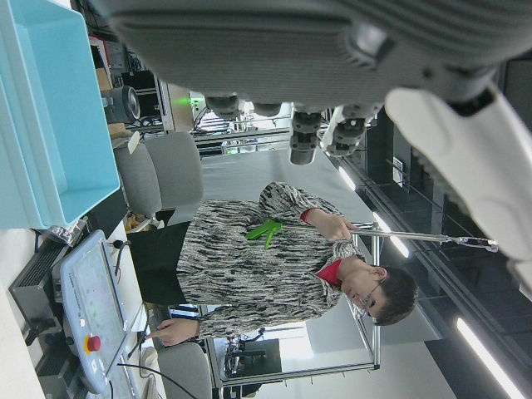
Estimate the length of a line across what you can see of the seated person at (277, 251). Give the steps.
Real size ≈ 56.1 cm
Edges: (271, 183), (285, 324)
Size in the image = √((285 - 271)² + (324 - 183)²) = 142 px
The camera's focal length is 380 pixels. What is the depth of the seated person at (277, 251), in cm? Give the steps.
Depth = focal length · real size / size in the image = 380 · 56.1 / 142 = 150.1 cm
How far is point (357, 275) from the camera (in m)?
1.45
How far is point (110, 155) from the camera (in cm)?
73.8
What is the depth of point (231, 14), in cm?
7.1
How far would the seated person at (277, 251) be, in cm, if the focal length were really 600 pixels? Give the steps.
Depth = focal length · real size / size in the image = 600 · 56.1 / 142 = 237.0 cm
